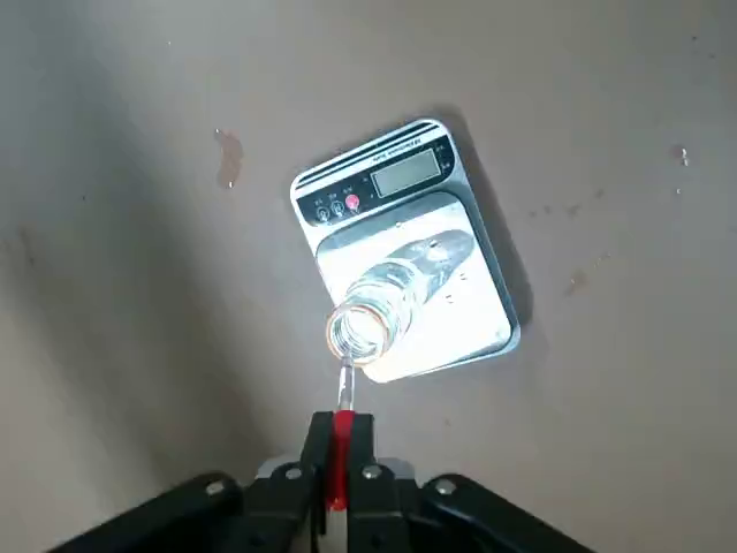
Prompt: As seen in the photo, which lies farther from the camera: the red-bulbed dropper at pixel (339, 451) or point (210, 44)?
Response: point (210, 44)

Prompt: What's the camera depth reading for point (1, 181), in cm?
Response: 50.2

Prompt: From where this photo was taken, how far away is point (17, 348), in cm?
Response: 57.4

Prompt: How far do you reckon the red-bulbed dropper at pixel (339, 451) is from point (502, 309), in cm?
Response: 25.6

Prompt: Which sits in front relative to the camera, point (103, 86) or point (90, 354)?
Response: point (103, 86)

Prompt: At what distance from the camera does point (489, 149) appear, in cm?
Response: 35.6

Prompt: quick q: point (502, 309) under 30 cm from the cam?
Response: No

